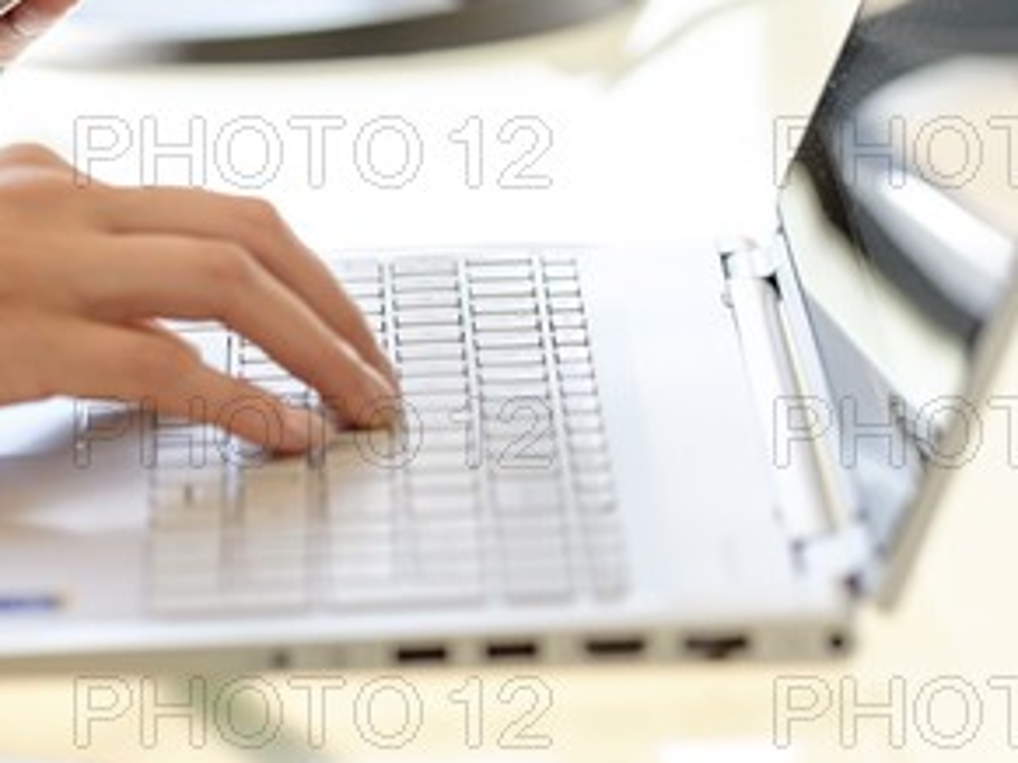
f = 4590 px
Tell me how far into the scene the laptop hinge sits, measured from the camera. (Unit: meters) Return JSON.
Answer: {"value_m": 1.060}
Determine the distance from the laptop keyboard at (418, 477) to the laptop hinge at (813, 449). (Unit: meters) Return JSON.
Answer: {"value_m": 0.093}
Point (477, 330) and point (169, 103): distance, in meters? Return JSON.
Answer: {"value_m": 0.249}
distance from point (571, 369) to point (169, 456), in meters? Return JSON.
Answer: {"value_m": 0.105}
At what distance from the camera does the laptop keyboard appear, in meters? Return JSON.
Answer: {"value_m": 1.042}
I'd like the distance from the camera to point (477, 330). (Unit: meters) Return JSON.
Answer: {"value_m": 1.115}
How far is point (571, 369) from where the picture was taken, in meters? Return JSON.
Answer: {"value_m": 1.096}
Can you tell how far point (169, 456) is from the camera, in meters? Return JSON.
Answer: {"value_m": 1.053}
